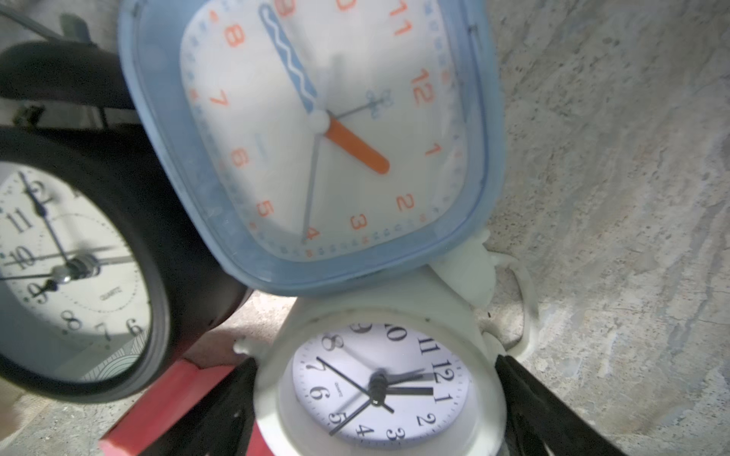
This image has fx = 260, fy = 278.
If the camera were centred on the blue clock at (x=320, y=114) and should pan to centre the black round clock at (x=115, y=285), which pan direction would be an error, right or left? Return JSON. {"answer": "right"}
Viewing this photo on a small screen that starts at the top and scrolls down, which of the white clock at (x=378, y=379) or the blue clock at (x=320, y=114) comes into view last? Return JSON. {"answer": "the white clock"}
If a scanner read the photo column by column starting from the left, which would it reach first: the black round clock at (x=115, y=285) or the blue clock at (x=320, y=114)? Return JSON. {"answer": "the black round clock"}
Taking image rows numbered from the top, is the row of the black round clock at (x=115, y=285) minus the row of the blue clock at (x=320, y=114) positive or negative? Return JSON. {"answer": "positive"}
